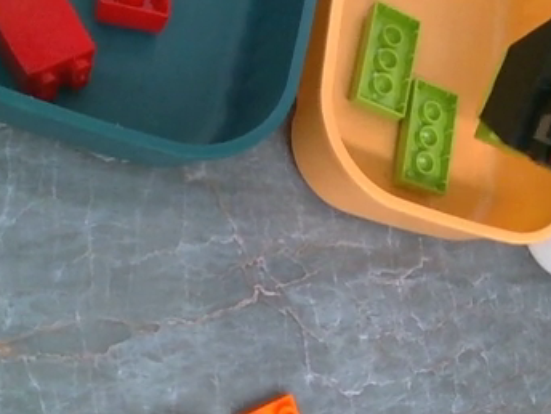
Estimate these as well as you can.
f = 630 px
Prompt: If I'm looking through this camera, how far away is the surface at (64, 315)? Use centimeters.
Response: 28.8 cm.

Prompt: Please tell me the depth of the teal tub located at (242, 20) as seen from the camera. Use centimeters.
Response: 34.8 cm.

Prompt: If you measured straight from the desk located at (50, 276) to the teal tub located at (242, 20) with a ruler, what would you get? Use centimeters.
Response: 16.7 cm.

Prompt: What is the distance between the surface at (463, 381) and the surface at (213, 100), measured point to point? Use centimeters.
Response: 21.6 cm.

